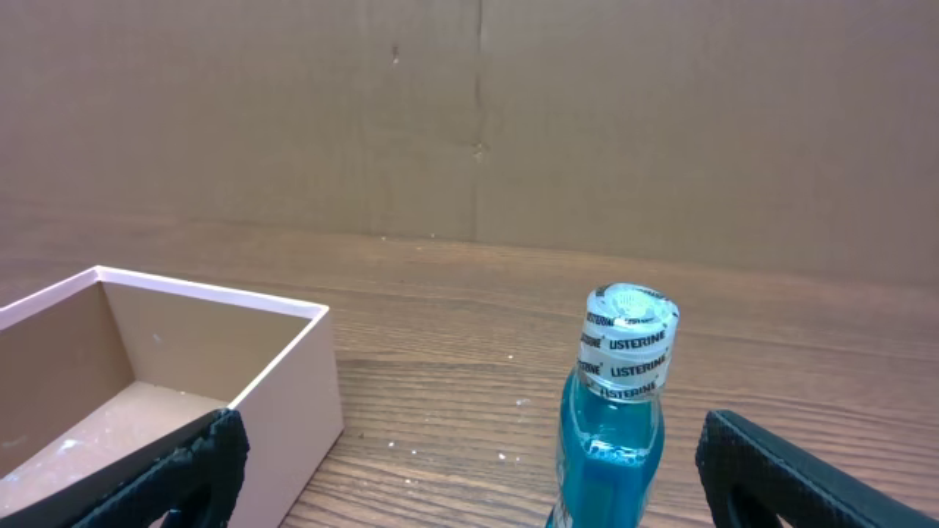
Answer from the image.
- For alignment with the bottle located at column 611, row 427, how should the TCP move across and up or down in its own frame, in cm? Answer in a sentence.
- To line the gripper up with the bottle located at column 611, row 427 in its own frame, it should move 5.0 cm right and 4.7 cm down.
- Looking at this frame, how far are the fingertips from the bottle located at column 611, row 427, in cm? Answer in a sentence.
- The bottle located at column 611, row 427 lies roughly 8.6 cm from the fingertips.
